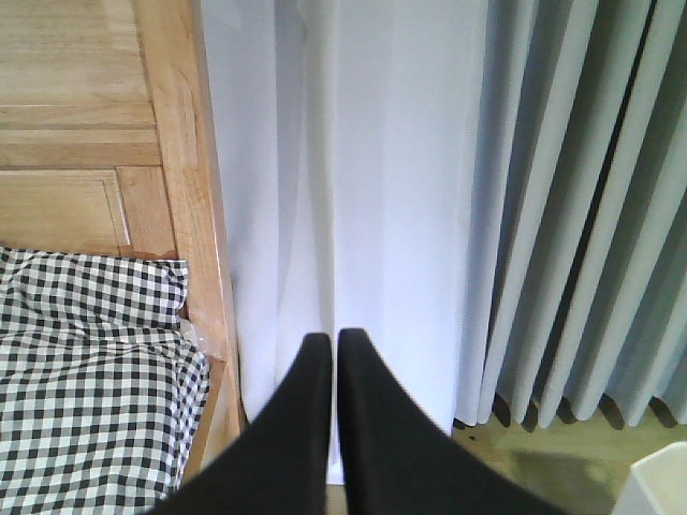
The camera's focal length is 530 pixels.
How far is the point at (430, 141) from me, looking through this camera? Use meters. 0.829 m, roughly.
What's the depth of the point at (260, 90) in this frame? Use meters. Approximately 0.827 m.
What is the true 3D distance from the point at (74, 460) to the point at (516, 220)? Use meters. My estimate is 0.801 m.
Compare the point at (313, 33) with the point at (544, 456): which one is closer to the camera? The point at (313, 33), by the look of it.
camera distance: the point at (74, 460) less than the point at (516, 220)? Yes.
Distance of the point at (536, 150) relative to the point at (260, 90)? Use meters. About 0.480 m.
